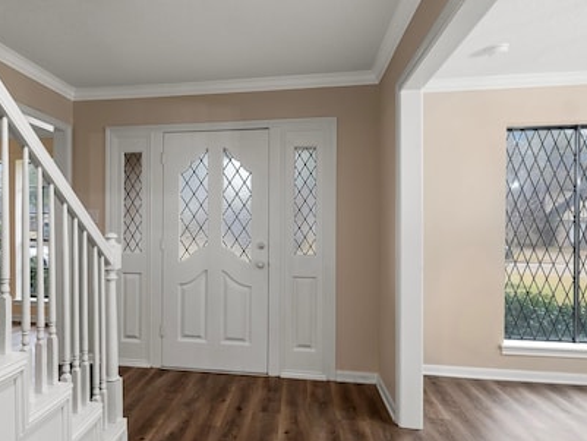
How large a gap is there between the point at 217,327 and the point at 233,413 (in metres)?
0.90

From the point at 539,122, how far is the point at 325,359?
251cm

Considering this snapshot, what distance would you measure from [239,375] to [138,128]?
7.53 feet

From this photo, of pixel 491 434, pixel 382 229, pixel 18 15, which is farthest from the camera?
pixel 382 229

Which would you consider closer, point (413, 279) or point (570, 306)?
point (413, 279)

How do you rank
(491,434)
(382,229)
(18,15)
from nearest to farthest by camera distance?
(18,15)
(491,434)
(382,229)

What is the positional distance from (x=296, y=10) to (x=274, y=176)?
1.33 meters

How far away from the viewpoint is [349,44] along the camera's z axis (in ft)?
9.29

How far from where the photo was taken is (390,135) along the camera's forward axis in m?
2.98

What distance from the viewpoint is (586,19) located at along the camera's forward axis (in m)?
2.68

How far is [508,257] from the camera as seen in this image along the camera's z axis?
12.0ft

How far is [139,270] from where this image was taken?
134 inches

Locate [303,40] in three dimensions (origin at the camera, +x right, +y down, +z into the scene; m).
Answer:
(0.04, -1.16, 2.72)

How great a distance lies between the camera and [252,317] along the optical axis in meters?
3.39

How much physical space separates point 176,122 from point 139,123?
34cm

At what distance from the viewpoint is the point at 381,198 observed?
3.28 m

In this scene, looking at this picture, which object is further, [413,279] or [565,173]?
[565,173]

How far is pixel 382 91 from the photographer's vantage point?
3218mm

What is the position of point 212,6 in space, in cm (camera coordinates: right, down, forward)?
(-46, -118, 224)

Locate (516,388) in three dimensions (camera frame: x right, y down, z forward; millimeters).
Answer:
(1634, 1274, 3362)

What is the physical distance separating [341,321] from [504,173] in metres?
1.75

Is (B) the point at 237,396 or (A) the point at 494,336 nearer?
(B) the point at 237,396

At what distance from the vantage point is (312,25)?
8.31 feet
